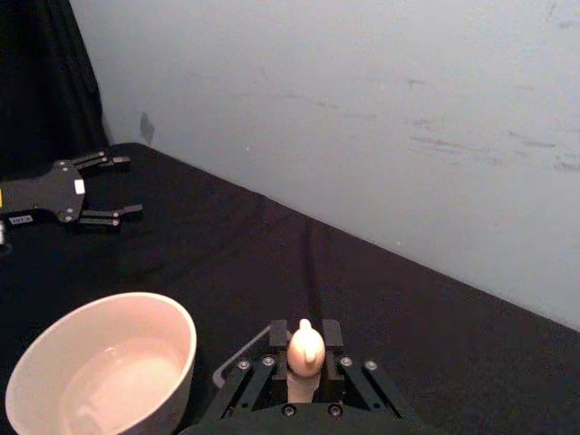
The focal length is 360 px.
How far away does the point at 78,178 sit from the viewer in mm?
380

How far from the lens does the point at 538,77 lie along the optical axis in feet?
1.015

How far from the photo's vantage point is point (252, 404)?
11.4 cm

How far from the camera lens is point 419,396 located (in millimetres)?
319

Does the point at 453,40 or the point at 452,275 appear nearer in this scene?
the point at 453,40

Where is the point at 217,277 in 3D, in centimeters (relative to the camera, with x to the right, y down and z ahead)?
(-9.0, 7.6, 45.4)

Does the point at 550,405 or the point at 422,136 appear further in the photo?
the point at 422,136

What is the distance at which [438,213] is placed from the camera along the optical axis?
1.406 feet

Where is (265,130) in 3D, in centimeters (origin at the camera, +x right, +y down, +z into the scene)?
(-3.6, -13.8, 56.8)

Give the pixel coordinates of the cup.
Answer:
[178,362]

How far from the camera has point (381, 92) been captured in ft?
1.349

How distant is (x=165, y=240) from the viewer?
52.6 cm

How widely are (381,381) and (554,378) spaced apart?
30.6 cm

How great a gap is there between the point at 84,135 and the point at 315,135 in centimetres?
72.1

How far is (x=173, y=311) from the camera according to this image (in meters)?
0.313

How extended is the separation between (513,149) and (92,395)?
44.8cm

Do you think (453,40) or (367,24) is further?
(367,24)

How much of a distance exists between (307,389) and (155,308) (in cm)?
21.8
